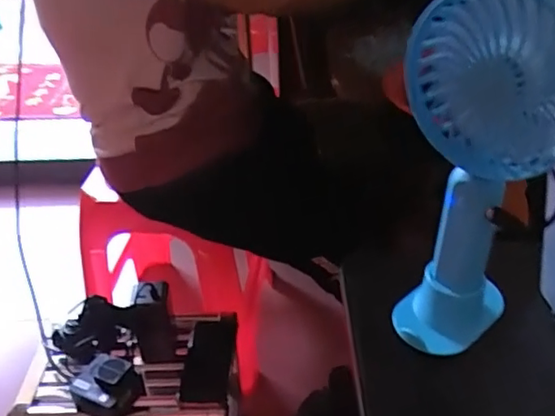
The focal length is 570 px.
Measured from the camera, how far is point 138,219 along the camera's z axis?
3.360 ft

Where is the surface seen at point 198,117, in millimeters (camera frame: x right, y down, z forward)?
(-120, -138, 867)

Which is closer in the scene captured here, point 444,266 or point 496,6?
point 496,6

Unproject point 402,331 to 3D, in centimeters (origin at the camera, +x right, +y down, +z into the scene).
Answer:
(8.1, 8.1, 36.6)

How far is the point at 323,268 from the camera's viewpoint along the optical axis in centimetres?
99.5

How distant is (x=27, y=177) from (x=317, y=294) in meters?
0.998

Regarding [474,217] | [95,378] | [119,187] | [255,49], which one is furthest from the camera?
[255,49]

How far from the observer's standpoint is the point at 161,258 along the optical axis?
5.103 feet

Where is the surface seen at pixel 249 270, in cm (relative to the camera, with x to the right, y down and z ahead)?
(-5.7, 12.6, 115.2)

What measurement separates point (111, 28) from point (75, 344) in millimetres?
516

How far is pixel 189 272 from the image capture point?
158.7 cm

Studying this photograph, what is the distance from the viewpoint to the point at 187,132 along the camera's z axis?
2.848ft

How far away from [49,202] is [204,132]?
1174 mm

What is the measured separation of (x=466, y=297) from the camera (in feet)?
1.174

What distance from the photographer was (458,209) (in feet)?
1.083

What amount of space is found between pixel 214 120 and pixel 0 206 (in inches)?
50.62

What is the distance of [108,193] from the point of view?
3.396 feet

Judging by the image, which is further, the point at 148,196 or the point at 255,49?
the point at 255,49

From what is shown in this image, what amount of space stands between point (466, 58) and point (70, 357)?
2.597 feet

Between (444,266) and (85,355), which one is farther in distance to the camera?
(85,355)

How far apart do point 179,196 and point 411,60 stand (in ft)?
2.117

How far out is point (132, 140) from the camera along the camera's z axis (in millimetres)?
866

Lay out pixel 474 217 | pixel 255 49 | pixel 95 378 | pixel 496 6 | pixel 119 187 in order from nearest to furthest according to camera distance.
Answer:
pixel 496 6 → pixel 474 217 → pixel 95 378 → pixel 119 187 → pixel 255 49
